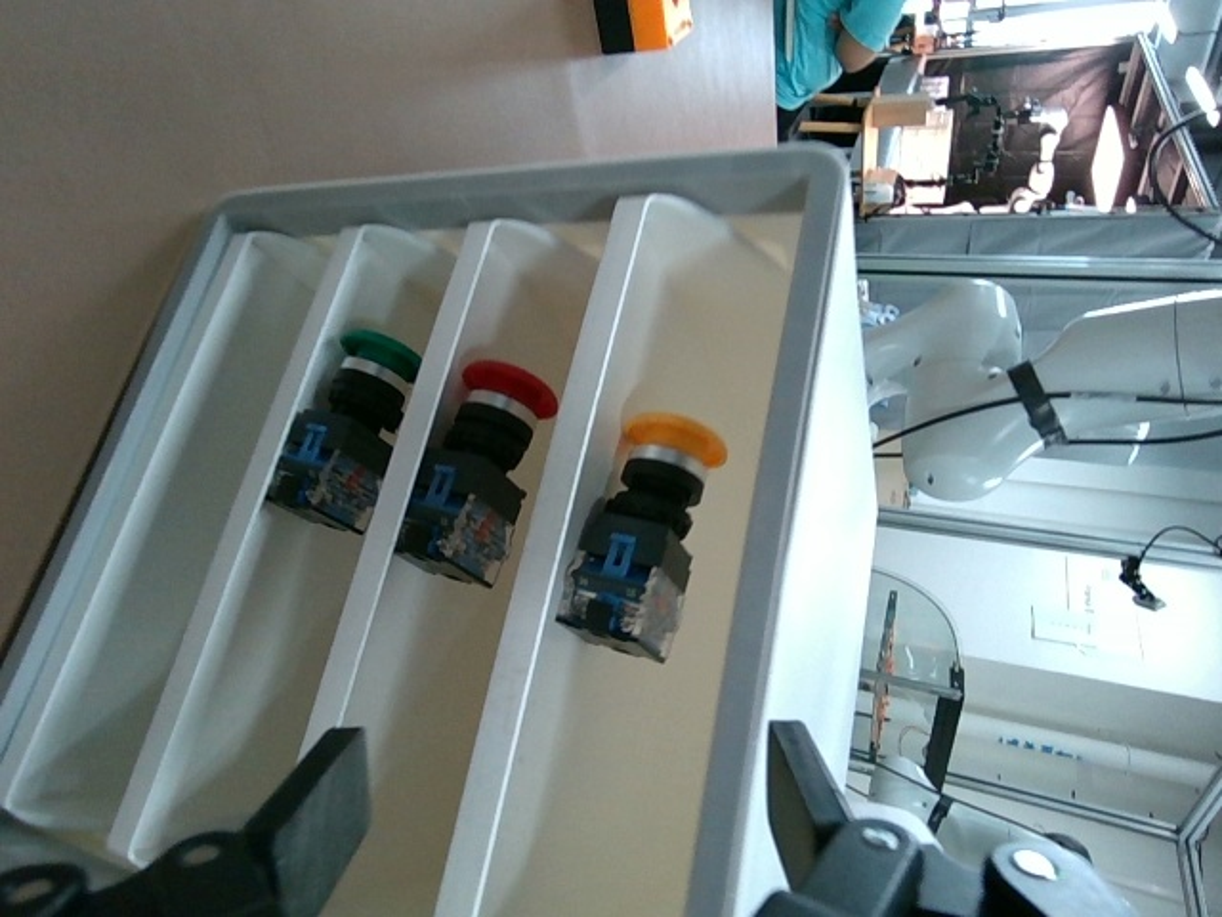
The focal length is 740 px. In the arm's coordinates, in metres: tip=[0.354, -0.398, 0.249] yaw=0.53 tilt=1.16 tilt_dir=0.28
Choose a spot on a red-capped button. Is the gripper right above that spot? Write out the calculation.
Red-capped button: at (478, 478)
Where the gripper would land: left of the image
Error right in the image ≈ 0.079 m
Error up in the image ≈ 0.028 m
Image right, in the arm's axes = (cos(yaw), sin(yaw)) = (cos(0.53), sin(0.53)) = (0.863, 0.506)
Image up, in the arm's axes = (-sin(yaw), cos(yaw)) = (-0.506, 0.863)
Move = error right * image right + error up * image up = 0.079 * (0.863, 0.506) + 0.028 * (-0.506, 0.863) = (0.054, 0.064) m
Target = tip + move = (0.354, -0.398) + (0.054, 0.064) = (0.408, -0.334) m
Distance to move = sqrt(0.054^2 + 0.064^2) = 0.084 m
Lined up (within 0.02 m)? 0.084 >= 0.02, so no
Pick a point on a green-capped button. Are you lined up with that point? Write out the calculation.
Green-capped button: at (356, 438)
Where the gripper would land: left of the image
Error right in the image ≈ 0.090 m
Error up in the image ≈ 0.032 m
Image right, in the arm's axes = (cos(yaw), sin(yaw)) = (cos(0.53), sin(0.53)) = (0.863, 0.506)
Image up, in the arm's axes = (-sin(yaw), cos(yaw)) = (-0.506, 0.863)
Move = error right * image right + error up * image up = 0.090 * (0.863, 0.506) + 0.032 * (-0.506, 0.863) = (0.061, 0.073) m
Target = tip + move = (0.354, -0.398) + (0.061, 0.073) = (0.415, -0.325) m
Distance to move = sqrt(0.061^2 + 0.073^2) = 0.095 m
Lined up (within 0.02 m)? 0.095 >= 0.02, so no
